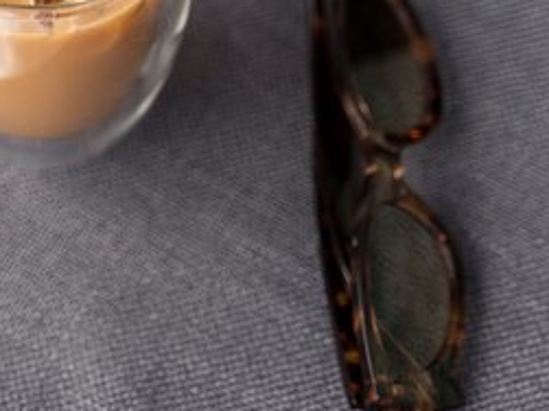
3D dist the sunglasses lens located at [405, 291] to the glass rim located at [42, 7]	140 millimeters
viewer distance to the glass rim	513 millimeters
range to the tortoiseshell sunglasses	573 millimeters
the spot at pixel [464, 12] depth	607 millimeters
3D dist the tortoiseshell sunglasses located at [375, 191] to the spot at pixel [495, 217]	37 millimeters
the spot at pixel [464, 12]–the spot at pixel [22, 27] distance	162 millimeters
